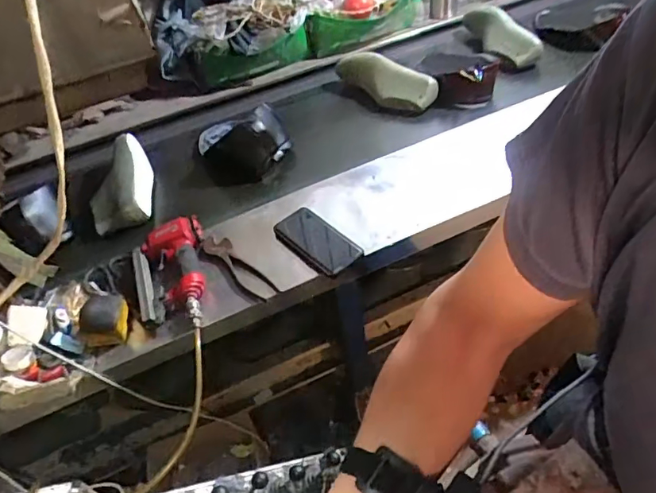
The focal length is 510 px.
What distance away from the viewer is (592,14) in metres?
1.30

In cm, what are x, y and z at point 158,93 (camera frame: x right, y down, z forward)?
(-42.3, -38.1, 127.4)

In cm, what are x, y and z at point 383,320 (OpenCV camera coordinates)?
(15.0, 20.0, 139.0)

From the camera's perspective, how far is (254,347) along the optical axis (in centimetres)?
136.0

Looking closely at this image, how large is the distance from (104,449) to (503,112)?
125.9cm

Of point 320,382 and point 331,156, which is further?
point 320,382

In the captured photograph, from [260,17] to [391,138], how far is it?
448 millimetres

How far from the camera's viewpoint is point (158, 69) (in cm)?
124.9

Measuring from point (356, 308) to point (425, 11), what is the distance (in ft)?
2.68

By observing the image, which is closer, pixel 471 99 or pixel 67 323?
pixel 67 323

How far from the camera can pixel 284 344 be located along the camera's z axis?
138.5 centimetres

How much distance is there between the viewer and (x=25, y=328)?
2.778ft

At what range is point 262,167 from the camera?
113.7 cm

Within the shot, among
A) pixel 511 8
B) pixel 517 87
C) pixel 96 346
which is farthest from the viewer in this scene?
pixel 511 8

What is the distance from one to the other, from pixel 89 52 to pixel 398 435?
66.2cm

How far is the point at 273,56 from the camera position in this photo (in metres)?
1.29

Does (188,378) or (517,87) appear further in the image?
(188,378)

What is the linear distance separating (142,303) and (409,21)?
100.6 centimetres

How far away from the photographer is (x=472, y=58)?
1217 millimetres

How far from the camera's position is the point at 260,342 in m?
1.37

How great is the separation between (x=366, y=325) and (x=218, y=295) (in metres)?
0.63

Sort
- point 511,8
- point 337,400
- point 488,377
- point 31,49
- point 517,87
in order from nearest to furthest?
point 488,377, point 31,49, point 517,87, point 511,8, point 337,400

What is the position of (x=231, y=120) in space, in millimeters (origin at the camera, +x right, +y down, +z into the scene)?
(-241, -314, 1274)
